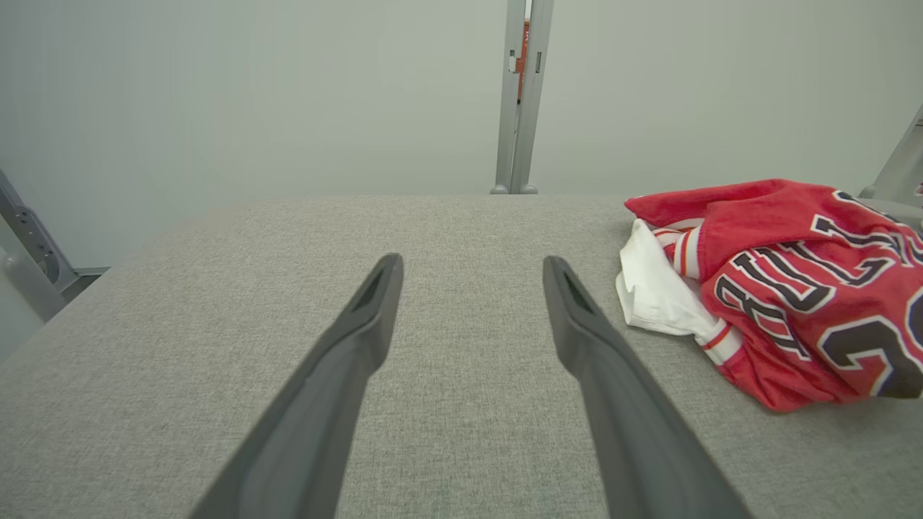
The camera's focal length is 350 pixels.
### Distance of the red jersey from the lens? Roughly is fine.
7 inches

